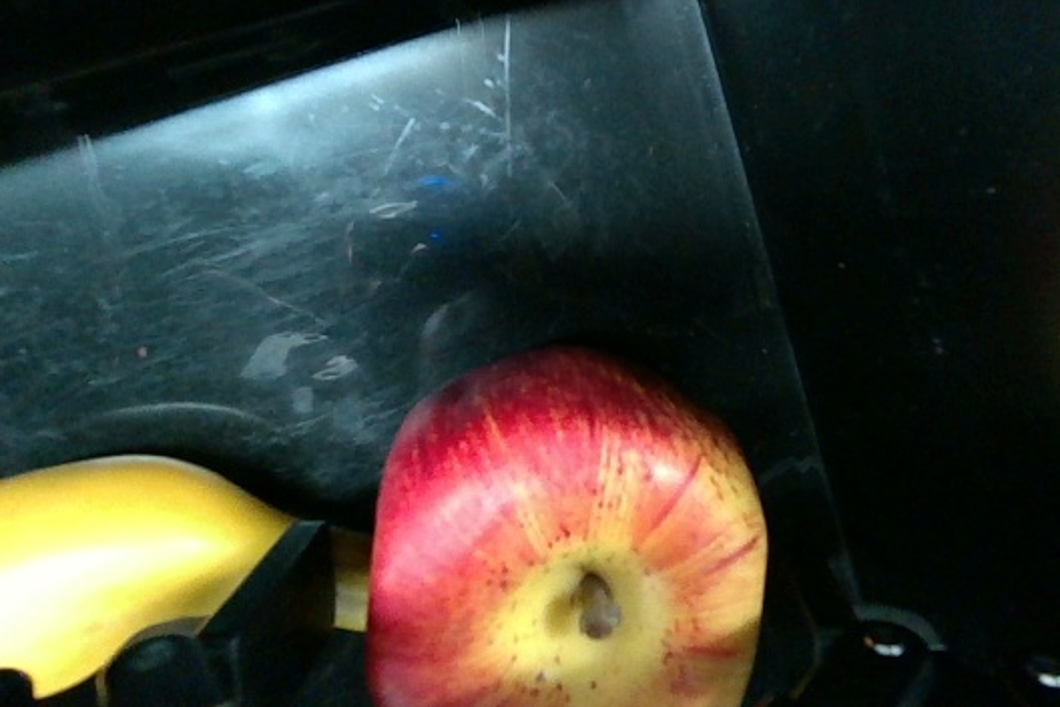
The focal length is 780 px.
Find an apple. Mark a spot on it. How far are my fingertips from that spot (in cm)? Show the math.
Where the fingertips would meet: at (551, 542), depth ~ 16.4 cm
Apple: at (571, 555), depth ~ 11.4 cm
Ahead = object depth - fingertip depth = 11.4 - 16.4 = -5.0 cm
Right of the fingertips ~ 0.6 cm
Down from the fingertips ~ -1.7 cm
Straight-line distance = sqrt(ahead**2 + right**2 + down**2) = sqrt((-5.0)**2 + 0.6**2 + (-1.7)**2) = 5.3 cm
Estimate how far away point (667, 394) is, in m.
0.136
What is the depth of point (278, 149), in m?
0.159
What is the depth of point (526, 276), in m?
0.171
